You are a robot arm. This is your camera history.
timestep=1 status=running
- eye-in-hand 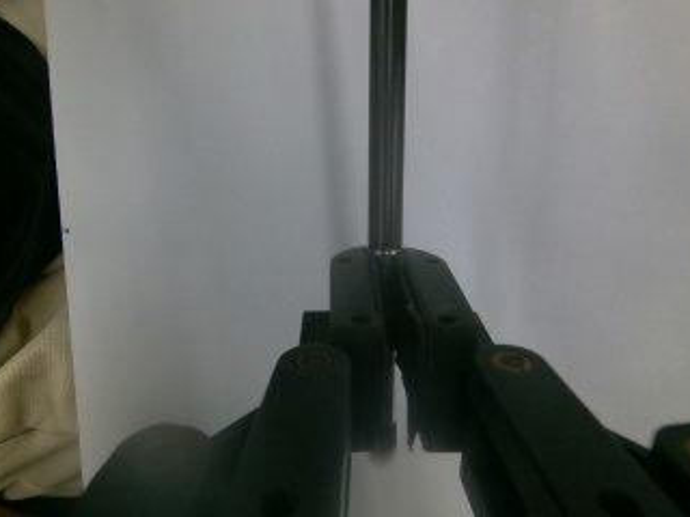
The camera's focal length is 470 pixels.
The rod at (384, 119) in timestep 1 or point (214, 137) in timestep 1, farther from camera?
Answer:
point (214, 137) in timestep 1
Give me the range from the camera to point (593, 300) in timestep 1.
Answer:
about 0.164 m
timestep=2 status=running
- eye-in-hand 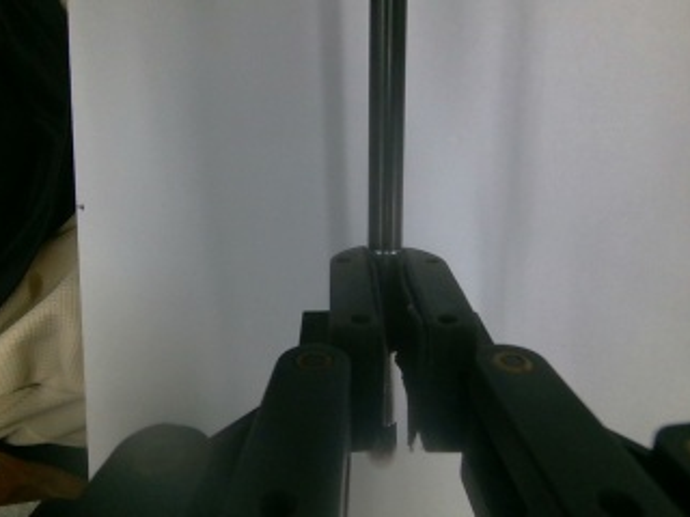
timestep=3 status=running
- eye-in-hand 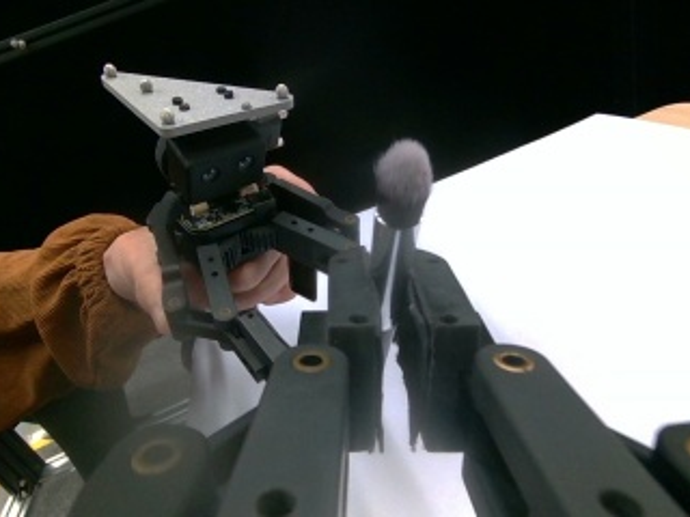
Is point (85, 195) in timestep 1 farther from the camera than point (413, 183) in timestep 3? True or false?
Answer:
true
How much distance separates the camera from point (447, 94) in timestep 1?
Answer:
about 0.167 m
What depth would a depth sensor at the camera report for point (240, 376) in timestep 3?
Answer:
about 0.350 m
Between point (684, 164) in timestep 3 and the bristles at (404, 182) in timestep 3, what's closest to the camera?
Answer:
the bristles at (404, 182) in timestep 3
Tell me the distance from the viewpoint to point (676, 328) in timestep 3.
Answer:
about 0.260 m
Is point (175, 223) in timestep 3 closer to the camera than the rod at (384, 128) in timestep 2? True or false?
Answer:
false
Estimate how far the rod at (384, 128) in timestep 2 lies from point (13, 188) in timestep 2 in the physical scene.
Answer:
about 0.227 m
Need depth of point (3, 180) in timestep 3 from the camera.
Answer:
about 0.777 m
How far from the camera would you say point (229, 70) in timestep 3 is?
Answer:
about 0.755 m
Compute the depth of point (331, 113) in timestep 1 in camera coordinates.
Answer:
about 0.171 m
